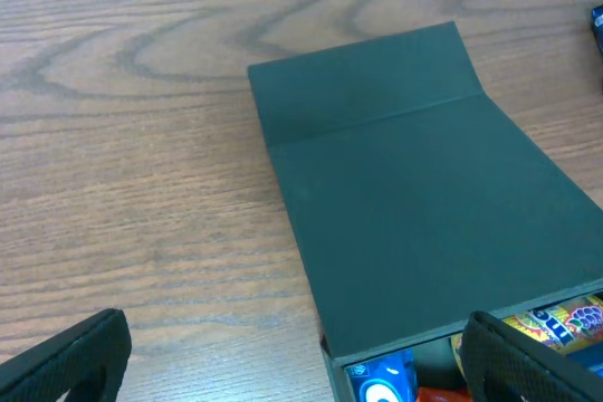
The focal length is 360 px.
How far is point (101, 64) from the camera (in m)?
0.321
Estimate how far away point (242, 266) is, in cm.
28.5
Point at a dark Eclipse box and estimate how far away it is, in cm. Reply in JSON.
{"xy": [449, 228], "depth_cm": 24.1}
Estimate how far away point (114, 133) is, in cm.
30.7
